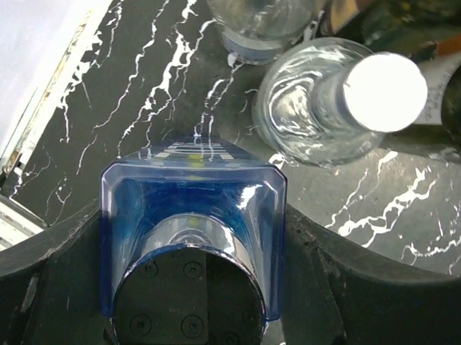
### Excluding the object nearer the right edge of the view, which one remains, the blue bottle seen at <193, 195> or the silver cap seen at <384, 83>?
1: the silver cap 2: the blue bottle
2

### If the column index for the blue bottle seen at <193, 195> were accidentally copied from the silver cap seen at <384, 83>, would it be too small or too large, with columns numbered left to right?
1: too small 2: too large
2

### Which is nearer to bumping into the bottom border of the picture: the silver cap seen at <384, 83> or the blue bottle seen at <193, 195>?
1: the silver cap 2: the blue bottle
2

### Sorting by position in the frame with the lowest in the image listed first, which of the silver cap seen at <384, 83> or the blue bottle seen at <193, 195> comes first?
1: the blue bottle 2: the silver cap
1

